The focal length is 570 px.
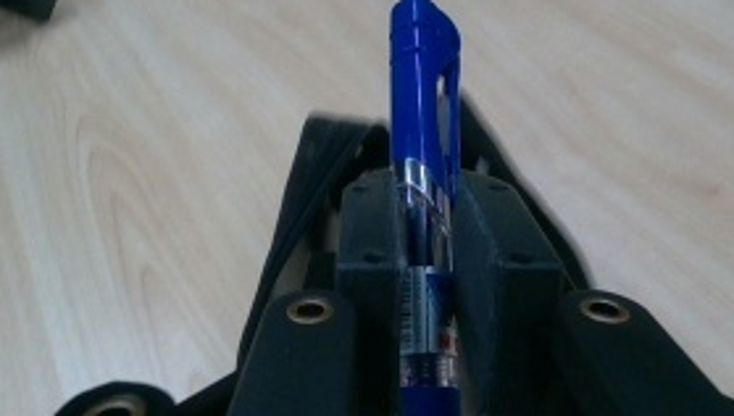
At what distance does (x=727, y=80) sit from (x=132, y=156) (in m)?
0.30

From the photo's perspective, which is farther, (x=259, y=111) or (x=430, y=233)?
(x=259, y=111)

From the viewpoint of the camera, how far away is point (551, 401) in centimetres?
7.5

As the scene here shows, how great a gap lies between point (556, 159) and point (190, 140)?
18.4 centimetres

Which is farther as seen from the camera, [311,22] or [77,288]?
[311,22]

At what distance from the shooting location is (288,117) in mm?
301

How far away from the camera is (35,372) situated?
23.1 cm

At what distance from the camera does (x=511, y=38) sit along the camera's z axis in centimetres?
31.9

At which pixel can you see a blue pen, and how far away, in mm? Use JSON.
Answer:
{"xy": [422, 146], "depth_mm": 121}

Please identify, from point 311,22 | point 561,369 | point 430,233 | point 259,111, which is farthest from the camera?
point 311,22

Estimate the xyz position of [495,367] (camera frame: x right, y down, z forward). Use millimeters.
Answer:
(17, 22, 78)

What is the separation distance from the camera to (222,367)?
224 mm

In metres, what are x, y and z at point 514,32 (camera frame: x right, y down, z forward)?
(0.083, -0.099, 0.321)

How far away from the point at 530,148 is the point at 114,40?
26.6 cm

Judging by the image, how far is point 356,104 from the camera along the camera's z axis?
301mm

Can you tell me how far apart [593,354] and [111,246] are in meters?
0.25

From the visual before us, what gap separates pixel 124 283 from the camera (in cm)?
25.2

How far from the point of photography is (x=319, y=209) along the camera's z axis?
0.572 feet
